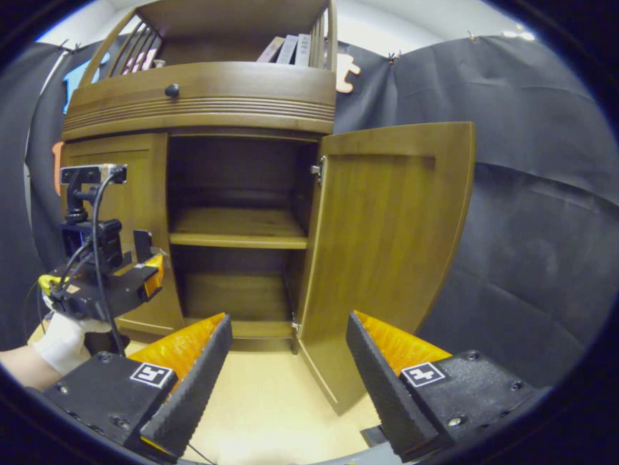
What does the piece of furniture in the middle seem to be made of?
Brown wood

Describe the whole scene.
A brown cabinet with an open right-hand door shows empty shelves inside, with a drawer above and a few books on top. Black gripper jaws with orange parts reach in from the bottom, and a gloved hand holds another device at the left. Dark sheeting hangs around the area.

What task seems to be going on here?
Someone seems to be opening or closing the cabinet's doors with hand-held grippers.

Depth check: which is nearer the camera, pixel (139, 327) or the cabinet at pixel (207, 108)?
That's the cabinet at pixel (207, 108).

